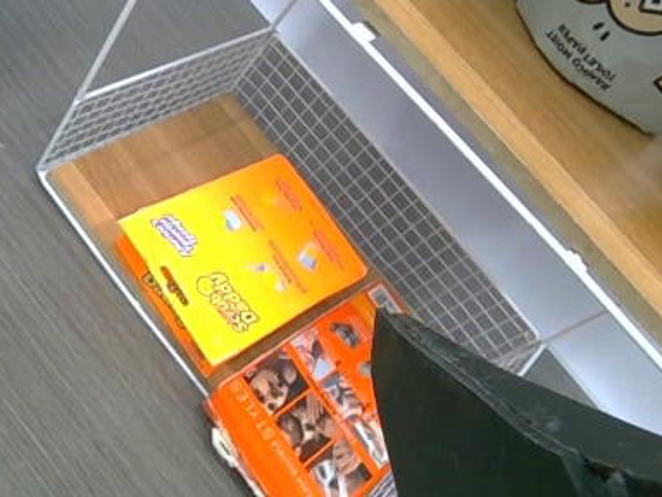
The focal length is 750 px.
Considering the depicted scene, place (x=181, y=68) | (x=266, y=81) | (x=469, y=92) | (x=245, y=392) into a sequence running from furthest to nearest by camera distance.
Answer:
(x=266, y=81), (x=181, y=68), (x=245, y=392), (x=469, y=92)

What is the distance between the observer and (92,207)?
466 mm

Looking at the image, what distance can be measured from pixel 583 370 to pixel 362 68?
329mm

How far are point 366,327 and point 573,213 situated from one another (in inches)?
9.23

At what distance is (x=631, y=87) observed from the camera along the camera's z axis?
35.6 centimetres

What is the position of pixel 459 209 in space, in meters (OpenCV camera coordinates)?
(0.111, -0.035, 0.710)

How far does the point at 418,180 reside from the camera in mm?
710

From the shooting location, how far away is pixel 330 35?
700mm

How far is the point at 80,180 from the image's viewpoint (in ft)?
1.550

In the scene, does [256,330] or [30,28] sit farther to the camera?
[30,28]

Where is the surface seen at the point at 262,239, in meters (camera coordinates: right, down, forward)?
(-0.045, -0.006, 0.482)

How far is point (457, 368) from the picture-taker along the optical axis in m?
0.114

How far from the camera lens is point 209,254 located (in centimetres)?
45.0

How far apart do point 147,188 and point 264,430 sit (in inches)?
7.24

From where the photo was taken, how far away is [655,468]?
77 millimetres

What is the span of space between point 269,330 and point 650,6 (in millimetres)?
249

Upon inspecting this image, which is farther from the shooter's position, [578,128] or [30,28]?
[30,28]

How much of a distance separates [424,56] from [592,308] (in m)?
0.433

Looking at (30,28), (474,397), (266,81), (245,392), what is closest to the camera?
(474,397)

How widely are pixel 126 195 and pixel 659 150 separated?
0.305 m

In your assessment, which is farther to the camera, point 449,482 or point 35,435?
point 35,435

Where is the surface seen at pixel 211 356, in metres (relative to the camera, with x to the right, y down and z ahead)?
(-0.068, 0.060, 0.415)

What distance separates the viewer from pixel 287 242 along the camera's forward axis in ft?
1.617
